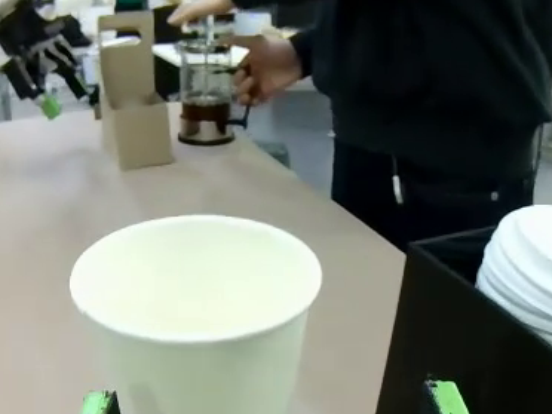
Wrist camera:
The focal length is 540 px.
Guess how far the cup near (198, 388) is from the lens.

16.2 cm

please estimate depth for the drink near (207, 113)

89.6 cm

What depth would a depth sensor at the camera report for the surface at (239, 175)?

76.6 cm

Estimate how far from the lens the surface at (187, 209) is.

64.7 cm

